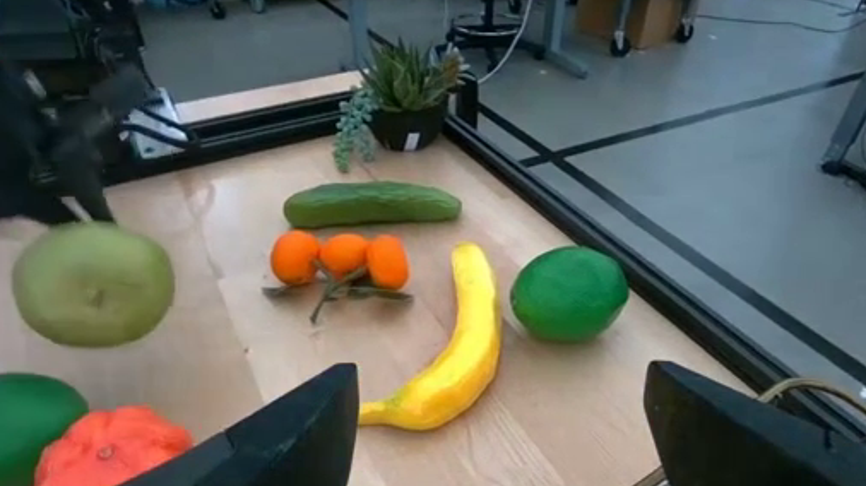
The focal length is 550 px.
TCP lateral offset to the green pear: 8 inches to the left.
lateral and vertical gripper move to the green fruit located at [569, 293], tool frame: 3 inches to the right, then 3 inches down.
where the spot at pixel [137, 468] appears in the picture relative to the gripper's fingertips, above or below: Below.
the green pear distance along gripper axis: 7 inches.
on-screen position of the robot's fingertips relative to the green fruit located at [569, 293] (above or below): Below.
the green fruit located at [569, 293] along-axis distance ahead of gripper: 10 inches.
